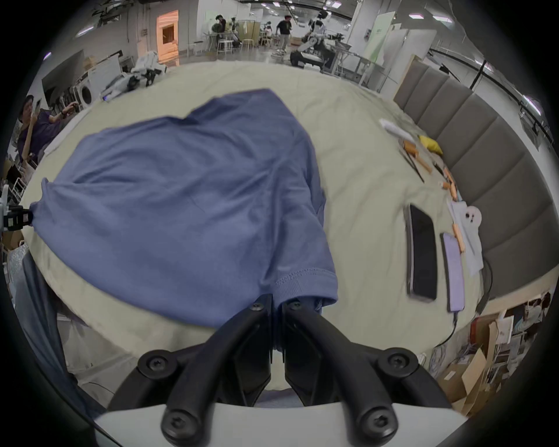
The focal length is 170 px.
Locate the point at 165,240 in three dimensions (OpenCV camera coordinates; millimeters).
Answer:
(-121, 18, 149)

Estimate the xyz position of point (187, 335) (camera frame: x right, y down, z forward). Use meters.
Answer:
(-0.088, 0.106, 0.119)

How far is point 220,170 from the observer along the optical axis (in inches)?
7.82

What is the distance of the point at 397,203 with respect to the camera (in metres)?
0.238

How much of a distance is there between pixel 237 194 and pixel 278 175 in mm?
56

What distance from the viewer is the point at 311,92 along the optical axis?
40.5cm

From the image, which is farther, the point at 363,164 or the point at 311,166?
the point at 363,164

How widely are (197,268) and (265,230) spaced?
7.9cm

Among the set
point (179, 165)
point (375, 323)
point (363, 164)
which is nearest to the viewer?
point (375, 323)

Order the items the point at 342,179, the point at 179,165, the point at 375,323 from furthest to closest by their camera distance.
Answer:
the point at 342,179 > the point at 179,165 > the point at 375,323

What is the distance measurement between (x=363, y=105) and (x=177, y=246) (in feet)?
2.169

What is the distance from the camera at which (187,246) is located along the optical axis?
5.96 inches

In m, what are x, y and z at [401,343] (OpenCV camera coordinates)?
(0.156, 0.154, 0.136)

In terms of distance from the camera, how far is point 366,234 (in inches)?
7.82

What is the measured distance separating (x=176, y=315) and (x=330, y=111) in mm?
499

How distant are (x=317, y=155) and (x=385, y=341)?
0.936 feet

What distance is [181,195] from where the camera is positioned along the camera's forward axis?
17.5 centimetres

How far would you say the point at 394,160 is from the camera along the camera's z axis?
30.3 cm

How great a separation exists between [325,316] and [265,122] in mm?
308

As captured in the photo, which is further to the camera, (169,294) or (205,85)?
(205,85)

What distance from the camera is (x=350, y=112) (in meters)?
0.373

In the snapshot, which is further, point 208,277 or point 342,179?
point 342,179

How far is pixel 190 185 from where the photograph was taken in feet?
0.596
